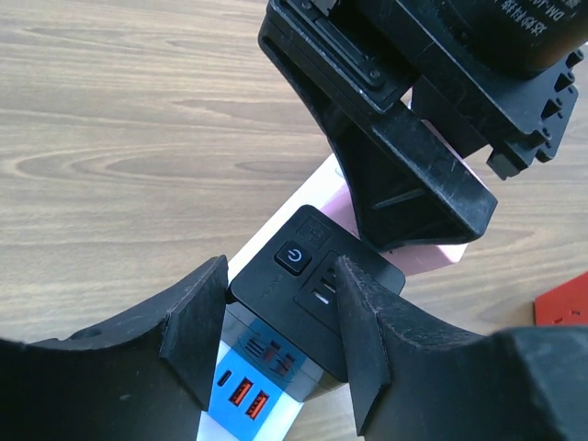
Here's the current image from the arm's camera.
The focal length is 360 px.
**Question:** Find out if the black cube near <286, 294> is farther than 30 centimetres from the camera
(Y/N)
**Answer:** N

**Question:** Does the strip near <271, 404> fall at a range of less than 11 centimetres from the camera? (Y/N)
**Answer:** N

**Question:** Point <531, 282> — depth? Roughly is fine. Tell me briefly.
**Answer:** The depth is 29 centimetres.

**Question:** need distance the strip near <271, 404> to point <311, 229>
Roughly is fine. Tell me briefly.
**Answer:** It's about 9 centimetres.

**Question:** Which object has the greater depth, point <215, 28> or point <366, 27>? Tell me briefly.
**Answer:** Point <215, 28> is further.

**Question:** Tell me the distance between the camera and point <305, 62>. Roughly is fine. Tell me briefly.
**Answer:** 11 centimetres or so.

**Question:** In this photo, does point <538, 245> lie less than 66 centimetres from the point the shot was taken from? (Y/N)
**Answer:** Y

**Question:** Tell me how far it is between point <366, 27> and the black cube near <286, 294>. Roughly is fine. Tell me briefly.
**Answer:** It comes to 10 centimetres.

